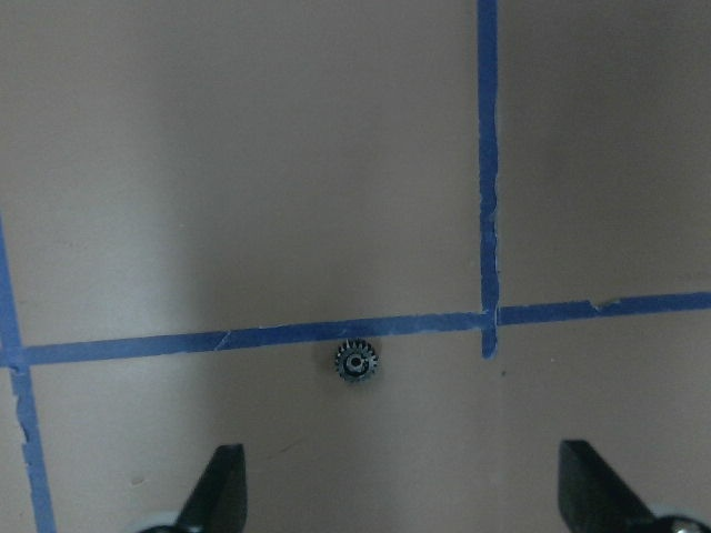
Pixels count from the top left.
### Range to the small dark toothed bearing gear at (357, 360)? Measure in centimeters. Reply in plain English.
Measured from the camera, the small dark toothed bearing gear at (357, 360) is 26.8 centimetres away.

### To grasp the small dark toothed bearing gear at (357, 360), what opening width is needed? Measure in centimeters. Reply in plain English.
The real-world width of the small dark toothed bearing gear at (357, 360) is close to 2.2 centimetres.

